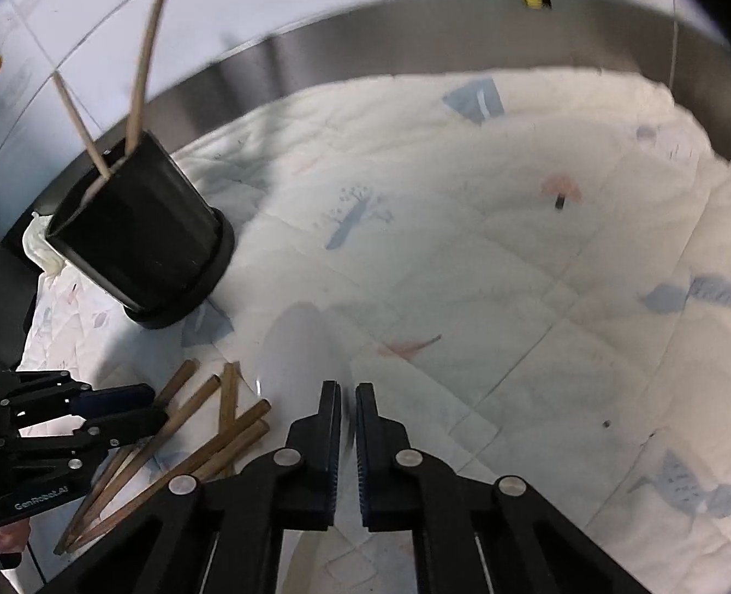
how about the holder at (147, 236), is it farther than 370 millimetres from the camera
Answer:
no
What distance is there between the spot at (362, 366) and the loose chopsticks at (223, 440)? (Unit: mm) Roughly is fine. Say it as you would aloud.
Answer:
eighty-one millimetres
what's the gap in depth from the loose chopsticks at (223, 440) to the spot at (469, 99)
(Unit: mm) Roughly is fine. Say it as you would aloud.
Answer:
sixty-nine millimetres
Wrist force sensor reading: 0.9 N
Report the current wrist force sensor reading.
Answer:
The wrist force sensor reads 0.9 N.
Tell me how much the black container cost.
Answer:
The photo can't show what the black container cost, so I can't tell.
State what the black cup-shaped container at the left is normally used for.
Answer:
It is normally used to hold upright items such as sticks or utensils.
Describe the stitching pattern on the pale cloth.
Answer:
Quilted, with crisscrossing diagonal lines
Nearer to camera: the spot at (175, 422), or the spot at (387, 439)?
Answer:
the spot at (387, 439)
